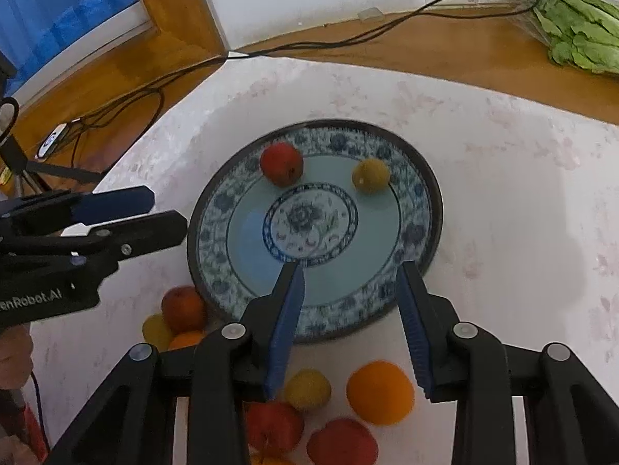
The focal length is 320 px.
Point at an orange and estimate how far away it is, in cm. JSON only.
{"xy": [378, 391], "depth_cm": 12.5}
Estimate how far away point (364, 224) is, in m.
0.209
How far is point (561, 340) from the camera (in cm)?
14.0
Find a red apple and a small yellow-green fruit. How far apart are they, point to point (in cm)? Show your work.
Red apple: pixel (280, 162), depth ≈ 22.2 cm
Small yellow-green fruit: pixel (372, 176), depth ≈ 21.0 cm
Difference in the image plane ≈ 6.5 cm
Depth difference = 22.2 - 21.0 = 1.2 cm
Straight-line distance = √(difference in the image plane² + depth difference²) = √(6.5² + 1.2²) = 6.6 cm
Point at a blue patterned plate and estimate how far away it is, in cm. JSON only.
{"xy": [352, 239], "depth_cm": 20.4}
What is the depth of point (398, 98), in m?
0.300
